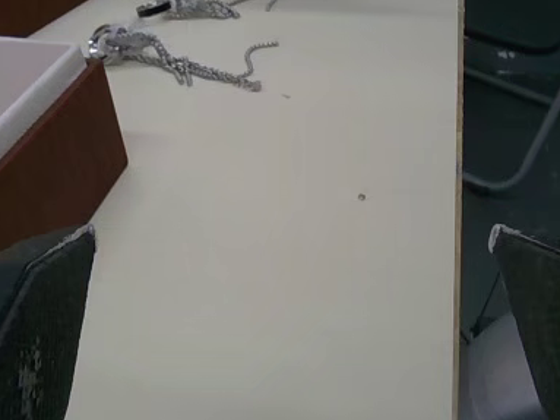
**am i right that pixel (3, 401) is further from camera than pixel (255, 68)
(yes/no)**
no

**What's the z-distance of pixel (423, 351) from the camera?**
approximately 17.5cm

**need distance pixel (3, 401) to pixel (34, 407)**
approximately 0.9cm

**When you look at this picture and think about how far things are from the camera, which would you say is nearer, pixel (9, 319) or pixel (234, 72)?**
pixel (9, 319)

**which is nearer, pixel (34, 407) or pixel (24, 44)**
pixel (34, 407)

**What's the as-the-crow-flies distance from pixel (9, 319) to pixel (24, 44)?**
approximately 17.0cm

